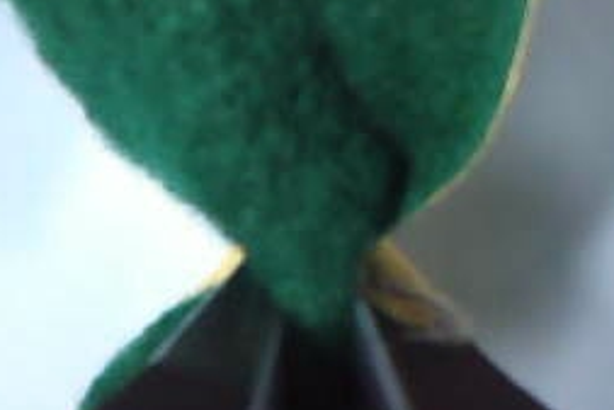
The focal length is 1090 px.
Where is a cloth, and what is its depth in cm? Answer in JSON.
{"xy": [277, 44], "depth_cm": 11.3}
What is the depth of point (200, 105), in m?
0.112
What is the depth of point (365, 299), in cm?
11.1
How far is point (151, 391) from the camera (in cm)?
9.2
